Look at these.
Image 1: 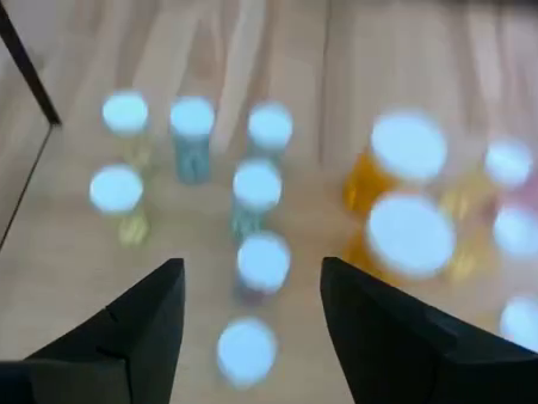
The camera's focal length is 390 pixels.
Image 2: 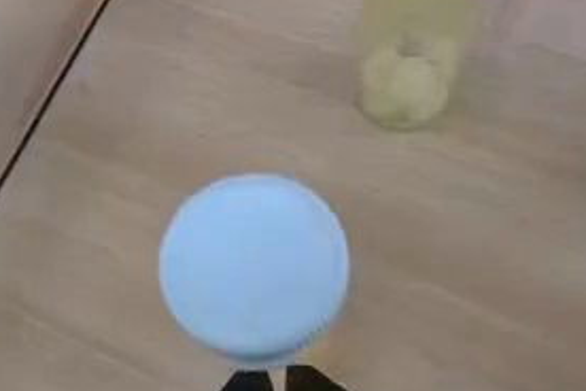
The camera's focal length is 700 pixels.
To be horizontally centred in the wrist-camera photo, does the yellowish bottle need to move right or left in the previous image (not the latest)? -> right
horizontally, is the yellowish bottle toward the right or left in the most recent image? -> right
